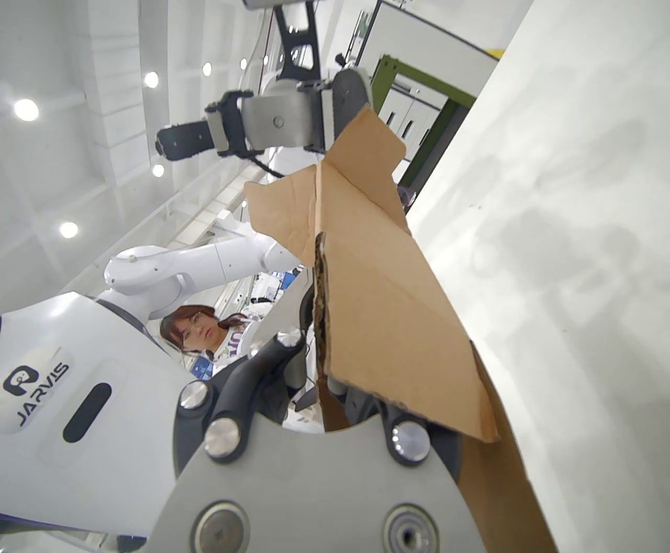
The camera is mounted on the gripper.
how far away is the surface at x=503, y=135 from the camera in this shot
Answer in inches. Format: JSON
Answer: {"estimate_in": 12.5}
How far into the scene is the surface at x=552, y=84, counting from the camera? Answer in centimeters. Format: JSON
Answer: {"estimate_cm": 25.7}
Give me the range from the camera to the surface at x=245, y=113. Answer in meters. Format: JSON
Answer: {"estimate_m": 0.192}
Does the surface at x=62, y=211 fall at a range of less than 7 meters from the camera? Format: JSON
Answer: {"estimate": true}
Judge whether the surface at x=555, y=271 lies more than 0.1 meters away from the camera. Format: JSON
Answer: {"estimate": true}
